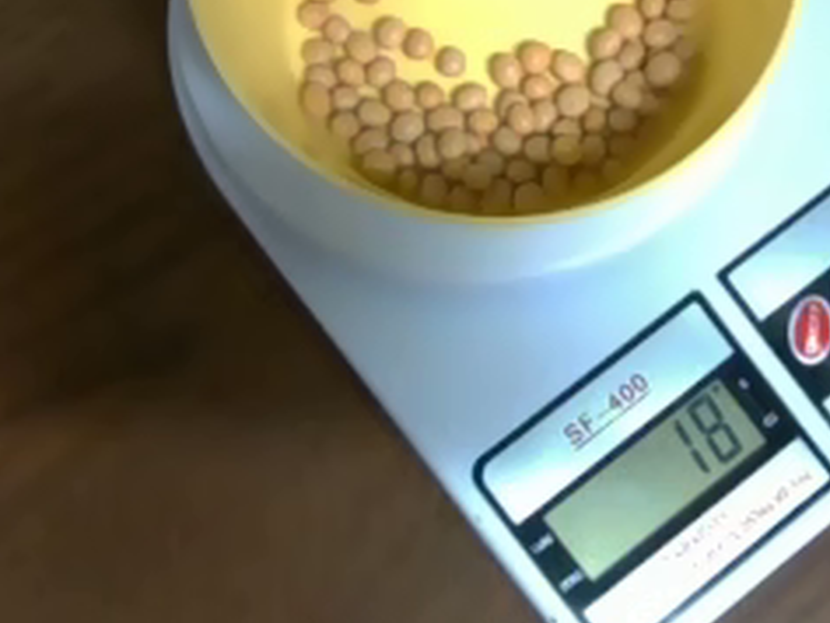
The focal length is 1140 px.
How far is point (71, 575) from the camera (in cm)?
27.1
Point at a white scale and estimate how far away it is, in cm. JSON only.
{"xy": [719, 376], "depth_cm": 26.5}
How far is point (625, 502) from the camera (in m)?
0.26
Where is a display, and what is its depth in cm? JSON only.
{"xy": [691, 449], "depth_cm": 26.3}
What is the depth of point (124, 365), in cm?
28.2
